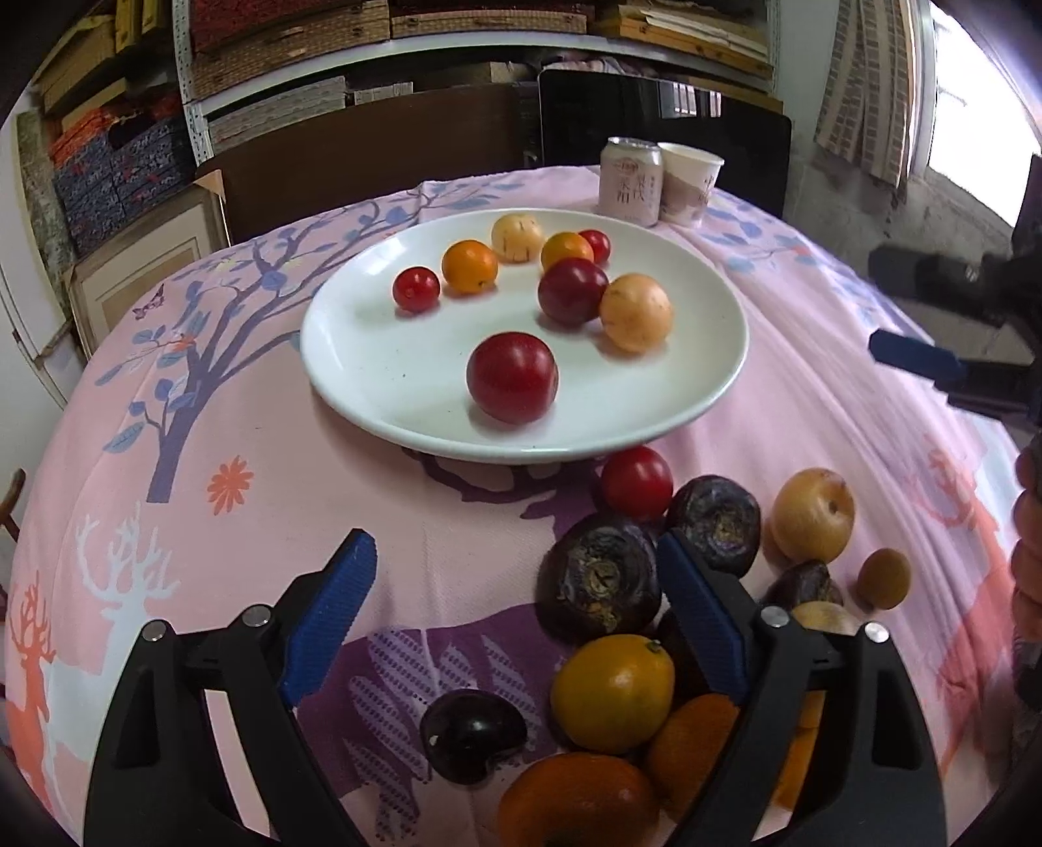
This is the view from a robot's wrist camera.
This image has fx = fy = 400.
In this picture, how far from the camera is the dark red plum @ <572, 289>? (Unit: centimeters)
20.5

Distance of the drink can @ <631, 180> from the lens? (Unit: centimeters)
32.0

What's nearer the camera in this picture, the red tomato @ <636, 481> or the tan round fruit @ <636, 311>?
red tomato

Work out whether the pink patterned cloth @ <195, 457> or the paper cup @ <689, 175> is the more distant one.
paper cup

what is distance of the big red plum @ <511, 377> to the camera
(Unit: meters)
0.154

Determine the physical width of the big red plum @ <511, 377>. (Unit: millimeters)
37

